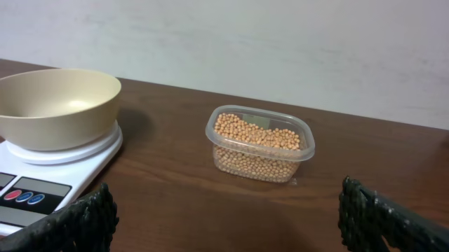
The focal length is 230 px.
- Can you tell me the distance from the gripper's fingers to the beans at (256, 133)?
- Roughly 27.8 centimetres
